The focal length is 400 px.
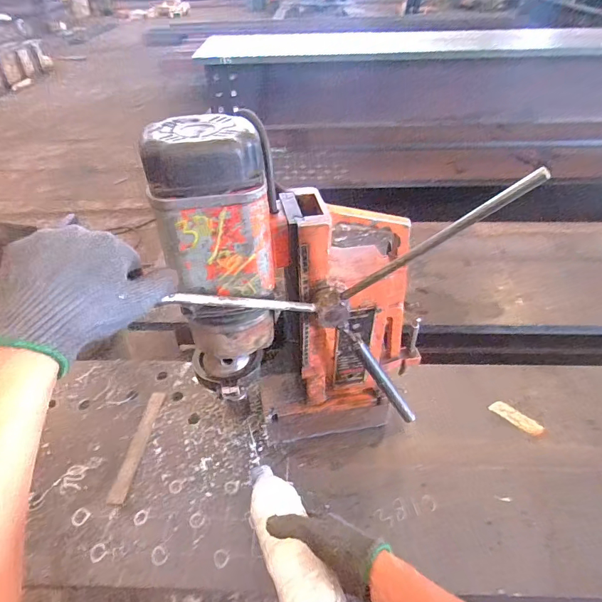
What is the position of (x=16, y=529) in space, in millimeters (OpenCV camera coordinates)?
(-174, 140, 246)

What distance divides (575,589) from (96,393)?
3.040 feet

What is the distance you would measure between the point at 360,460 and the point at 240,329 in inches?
14.80

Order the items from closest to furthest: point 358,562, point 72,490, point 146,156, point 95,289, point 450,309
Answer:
point 95,289, point 146,156, point 358,562, point 72,490, point 450,309

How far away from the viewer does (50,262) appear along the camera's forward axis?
0.972 feet

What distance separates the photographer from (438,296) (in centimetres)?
112.8

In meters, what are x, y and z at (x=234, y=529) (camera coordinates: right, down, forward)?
(-0.112, 0.384, 0.677)

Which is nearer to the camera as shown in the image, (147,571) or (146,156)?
(146,156)

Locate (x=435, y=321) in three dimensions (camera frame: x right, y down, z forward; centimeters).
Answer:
(38.3, 6.0, 115.0)

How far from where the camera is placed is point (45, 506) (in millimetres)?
709

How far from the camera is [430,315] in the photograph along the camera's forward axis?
115.0cm

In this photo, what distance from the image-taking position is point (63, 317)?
28.1 centimetres

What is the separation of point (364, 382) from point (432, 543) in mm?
281

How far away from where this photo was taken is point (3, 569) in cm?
23.4

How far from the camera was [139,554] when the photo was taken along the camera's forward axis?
64.7 centimetres

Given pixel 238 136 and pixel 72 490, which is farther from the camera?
pixel 72 490

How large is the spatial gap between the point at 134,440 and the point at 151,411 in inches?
2.61

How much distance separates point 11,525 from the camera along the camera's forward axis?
244 mm

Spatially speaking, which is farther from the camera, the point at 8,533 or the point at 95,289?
the point at 95,289

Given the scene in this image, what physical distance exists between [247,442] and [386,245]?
46.1cm

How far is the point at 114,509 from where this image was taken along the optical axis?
0.701 metres

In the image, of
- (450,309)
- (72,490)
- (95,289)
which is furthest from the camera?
(450,309)

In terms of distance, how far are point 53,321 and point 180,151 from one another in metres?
0.237
